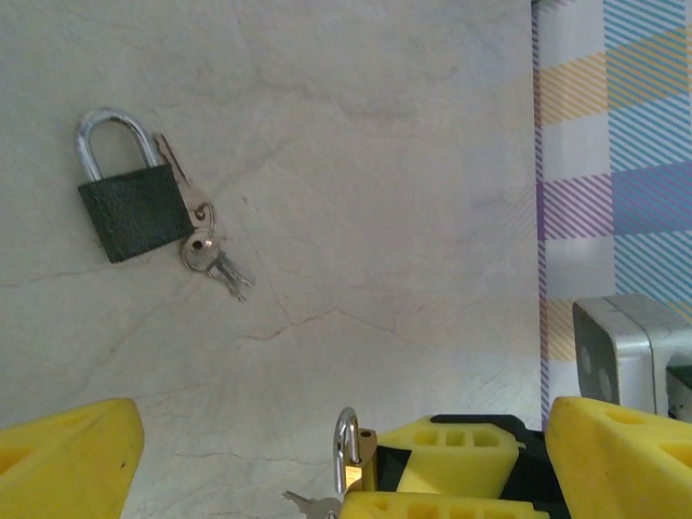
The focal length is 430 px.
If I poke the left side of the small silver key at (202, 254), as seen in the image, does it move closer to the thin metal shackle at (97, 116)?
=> No
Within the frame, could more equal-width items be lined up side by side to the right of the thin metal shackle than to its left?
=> Yes
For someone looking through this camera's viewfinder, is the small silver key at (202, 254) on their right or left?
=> Left
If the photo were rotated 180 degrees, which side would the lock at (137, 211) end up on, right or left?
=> Right
